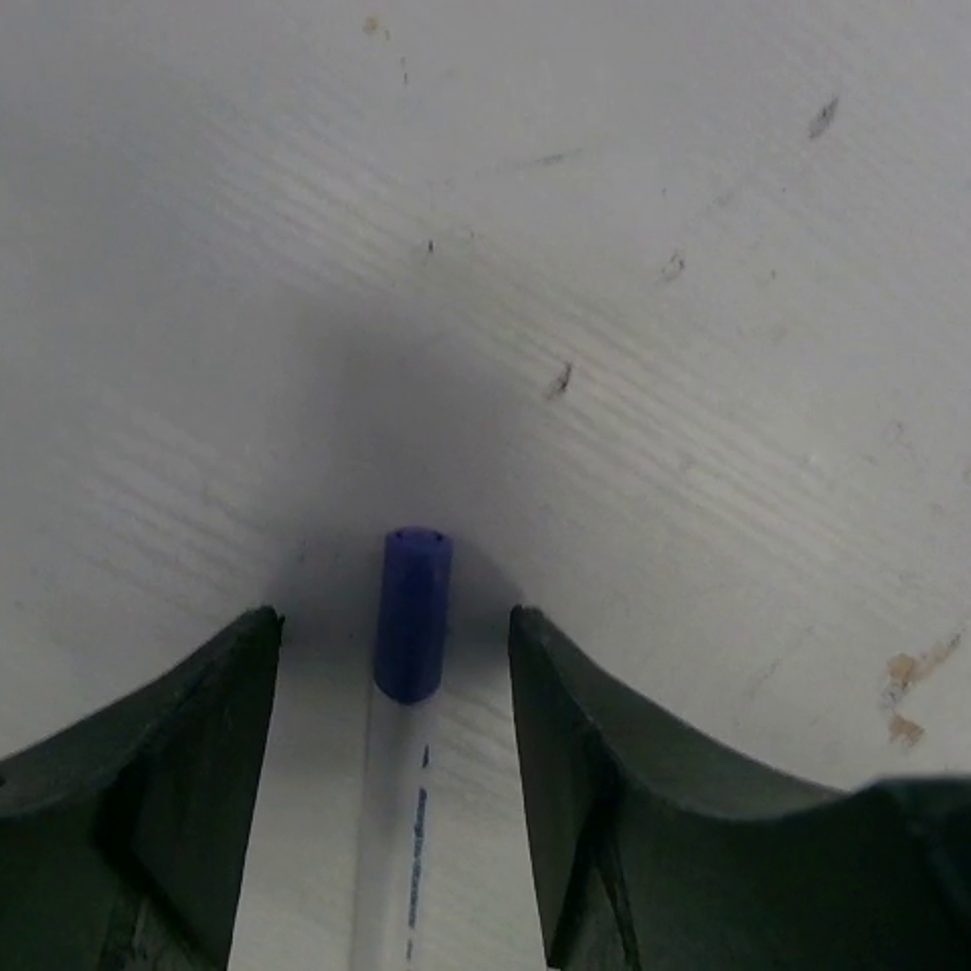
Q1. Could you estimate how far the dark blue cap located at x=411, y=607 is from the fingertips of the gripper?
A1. 0.6 centimeters

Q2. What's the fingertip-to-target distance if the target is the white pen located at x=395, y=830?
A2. 4.7 centimeters

